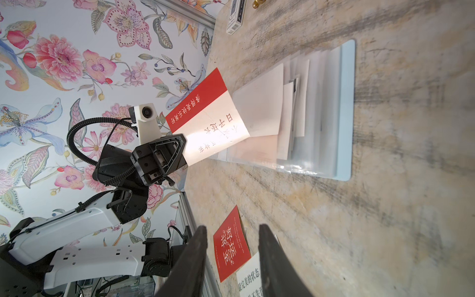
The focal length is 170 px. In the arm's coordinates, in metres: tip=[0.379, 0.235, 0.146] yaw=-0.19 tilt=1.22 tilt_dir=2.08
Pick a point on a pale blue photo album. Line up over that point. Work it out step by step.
Pale blue photo album: at (345, 116)
Where the gripper would land: (356, 226)
Gap right in the picture ≈ 0.013 m, after correcting for the viewing angle (in raw pixels, the point is left of the landing spot)
Gap up in the picture ≈ 0.101 m
Picture right, in the arm's axes = (cos(yaw), sin(yaw)) = (cos(-0.19), sin(-0.19)) = (0.982, -0.189)
Picture up, in the arm's axes = (-sin(yaw), cos(yaw)) = (0.189, 0.982)
Move = gap right × picture right + gap up × picture up = 0.013 × (0.982, -0.189) + 0.101 × (0.189, 0.982) = (0.032, 0.097) m
New position = tip + move = (0.379, 0.235) + (0.032, 0.097) = (0.411, 0.332) m
Length of the move = √(0.032² + 0.097²) = 0.102 m
Already lined up (within 0.02 m)? 0.102 ≥ 0.02, so no
